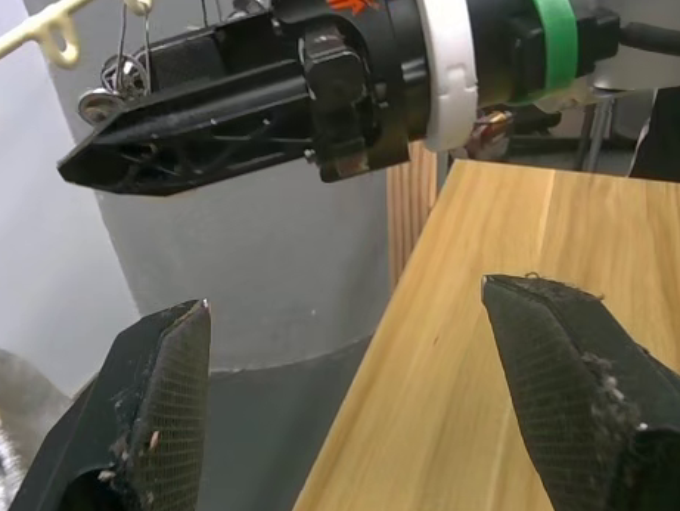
From where the picture was taken, pixel (369, 58) is about 15.2 centimetres away.
As the crow flies, pixel (323, 15) to pixel (272, 22) is 2.1 centimetres.
The real-world distance between pixel (488, 166) and pixel (494, 70) is approximately 44.8 centimetres.
Pixel (574, 508) lies at a distance from pixel (232, 52) of about 14.9 centimetres.
The scene depth at pixel (272, 22) is 16.6 centimetres.
Along the camera's viewing axis, pixel (574, 508) is 7.6 centimetres out.
